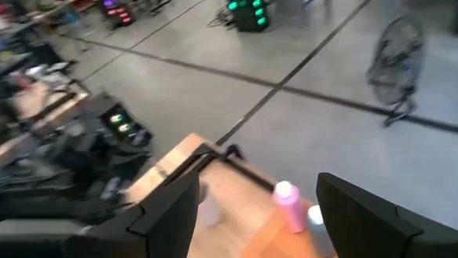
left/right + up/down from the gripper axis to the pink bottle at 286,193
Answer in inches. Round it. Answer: 3 inches right and 9 inches down
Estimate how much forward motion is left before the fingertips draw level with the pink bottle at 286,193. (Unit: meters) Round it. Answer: 0.34 meters
